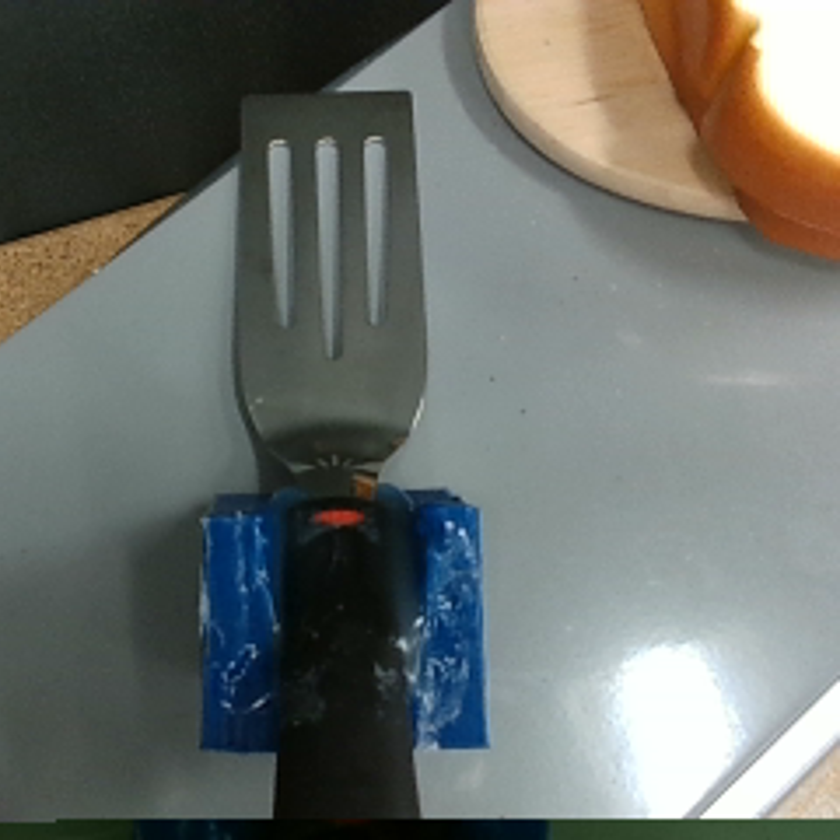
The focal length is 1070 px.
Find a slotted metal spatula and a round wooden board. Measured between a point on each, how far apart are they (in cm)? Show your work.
Slotted metal spatula: pixel (341, 264), depth ≈ 24.6 cm
Round wooden board: pixel (596, 106), depth ≈ 24.3 cm
Offset in the image plane ≈ 6.7 cm
Depth offset = 24.6 - 24.3 = 0.3 cm
Distance = sqrt(offset in the image plane^2 + depth offset^2) = sqrt(6.7^2 + 0.3^2) = 6.7 cm
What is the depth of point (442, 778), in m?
0.219
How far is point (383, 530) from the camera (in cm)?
19.3
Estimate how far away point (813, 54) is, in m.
0.201
